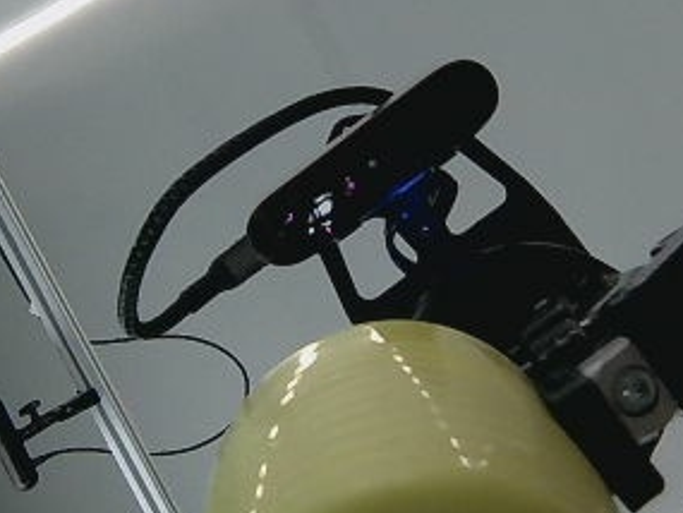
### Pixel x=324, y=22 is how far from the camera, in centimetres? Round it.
260 centimetres

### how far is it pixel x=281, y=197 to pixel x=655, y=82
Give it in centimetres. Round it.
234 centimetres

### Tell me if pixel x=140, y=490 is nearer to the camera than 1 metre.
No

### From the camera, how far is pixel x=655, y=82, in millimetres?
2528 millimetres

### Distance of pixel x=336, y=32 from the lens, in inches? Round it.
102 inches

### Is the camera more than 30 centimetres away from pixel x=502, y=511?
No

